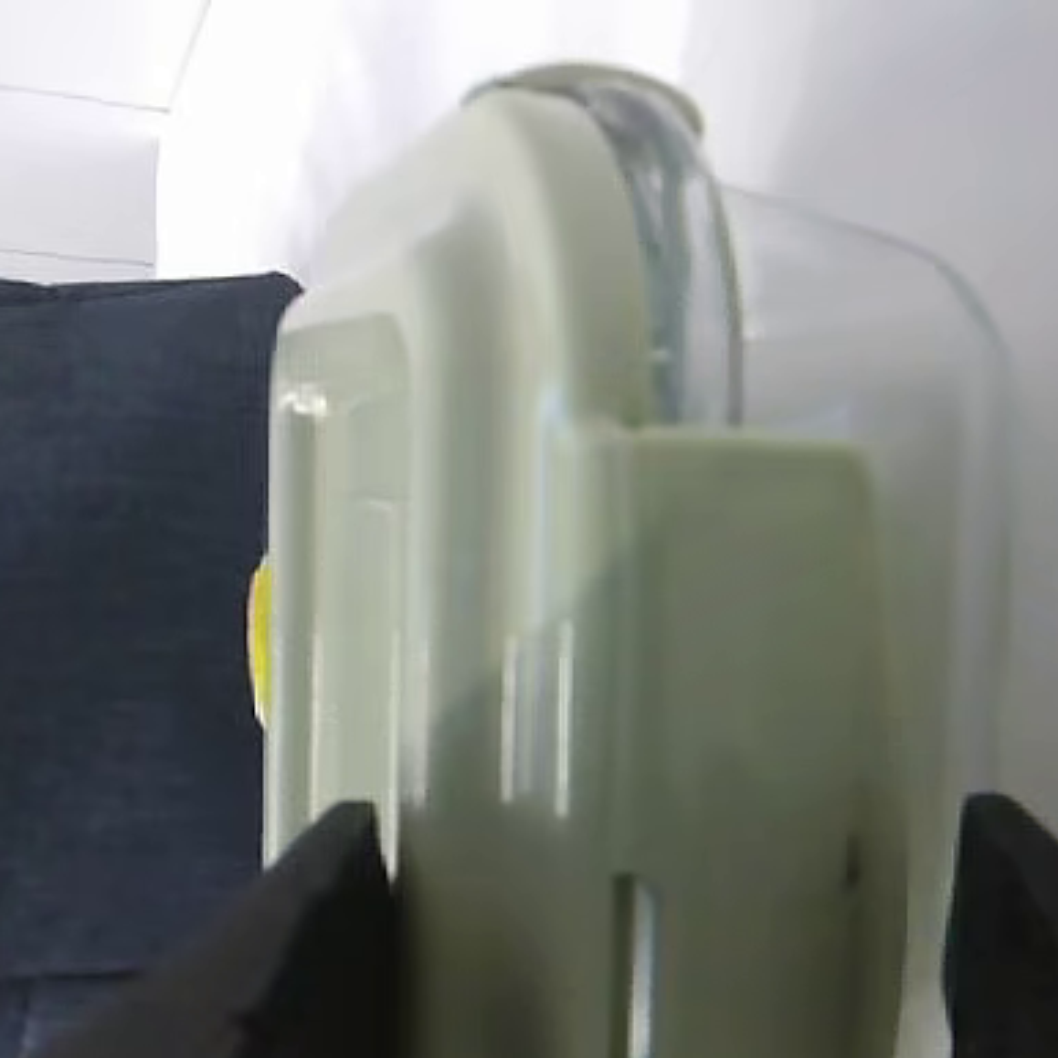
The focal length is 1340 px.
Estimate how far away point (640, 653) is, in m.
0.09
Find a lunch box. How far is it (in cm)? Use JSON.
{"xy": [618, 686], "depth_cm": 8.9}
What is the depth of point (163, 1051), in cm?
7.9
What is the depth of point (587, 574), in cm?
8.9
